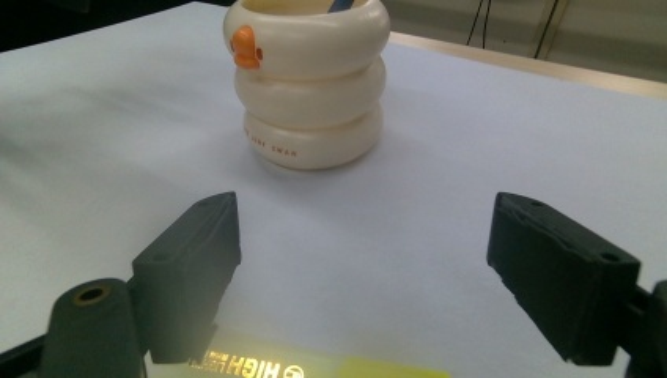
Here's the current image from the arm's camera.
Looking at this photo, is the surface at (633, 49) or the surface at (129, 142) farther from where the picture was taken? surface at (633, 49)
Looking at this photo, is the surface at (342, 81) or the surface at (641, 32) farther from where the picture was taken? surface at (641, 32)
Looking at this photo, is the surface at (195, 216) or the surface at (279, 60) farther from where the picture was taken? surface at (279, 60)
Compute the norm of the vector from the surface at (641, 32) to the surface at (129, 142). I need it in inches. 59.0
How far does the surface at (505, 98) lie from the point of view of this shot in inches? 12.2
